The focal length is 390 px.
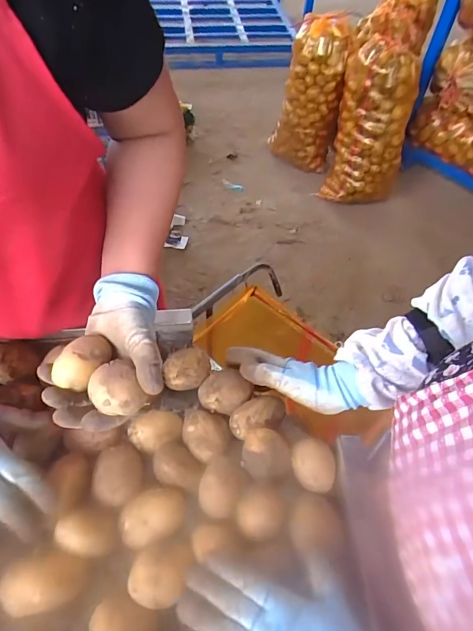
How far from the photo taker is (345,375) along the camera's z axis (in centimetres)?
42.4

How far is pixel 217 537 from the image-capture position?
0.385 metres

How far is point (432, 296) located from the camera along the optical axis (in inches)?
16.28

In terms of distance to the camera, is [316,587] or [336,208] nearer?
[316,587]

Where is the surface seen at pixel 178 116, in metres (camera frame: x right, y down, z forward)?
(-0.058, -0.199, 0.395)

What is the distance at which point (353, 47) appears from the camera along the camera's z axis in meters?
1.568

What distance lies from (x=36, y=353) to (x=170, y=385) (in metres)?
0.175

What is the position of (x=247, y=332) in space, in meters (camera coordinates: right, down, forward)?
(0.033, 0.051, 1.187)

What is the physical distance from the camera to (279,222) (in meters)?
1.762

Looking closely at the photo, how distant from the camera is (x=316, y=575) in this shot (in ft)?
1.188

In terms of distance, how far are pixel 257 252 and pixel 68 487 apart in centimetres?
137.5

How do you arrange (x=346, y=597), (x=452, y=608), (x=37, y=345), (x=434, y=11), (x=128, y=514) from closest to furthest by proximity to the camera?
(x=452, y=608) → (x=346, y=597) → (x=128, y=514) → (x=37, y=345) → (x=434, y=11)

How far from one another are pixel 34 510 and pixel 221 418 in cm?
21.0

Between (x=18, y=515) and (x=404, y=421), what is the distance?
1.166 ft

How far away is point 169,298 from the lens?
1.479m

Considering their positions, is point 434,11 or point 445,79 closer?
point 445,79

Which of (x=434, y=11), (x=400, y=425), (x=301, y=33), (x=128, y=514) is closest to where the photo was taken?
(x=400, y=425)

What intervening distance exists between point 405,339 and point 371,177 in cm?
149.3

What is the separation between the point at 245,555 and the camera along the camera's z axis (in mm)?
373

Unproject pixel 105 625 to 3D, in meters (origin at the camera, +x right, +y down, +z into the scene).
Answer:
(-0.116, 0.273, 0.348)

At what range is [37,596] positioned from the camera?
34.2 cm

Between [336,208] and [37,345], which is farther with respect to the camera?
[336,208]

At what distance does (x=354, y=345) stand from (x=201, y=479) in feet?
0.743
